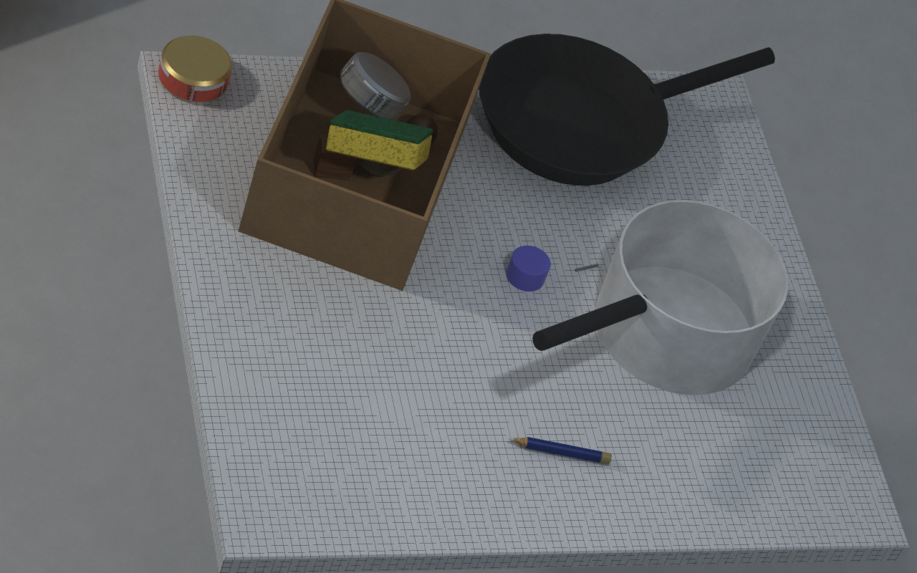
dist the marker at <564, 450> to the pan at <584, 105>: 56 cm.
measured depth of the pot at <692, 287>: 325 cm.
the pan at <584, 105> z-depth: 342 cm.
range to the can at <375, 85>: 319 cm.
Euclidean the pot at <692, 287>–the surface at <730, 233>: 9 cm.
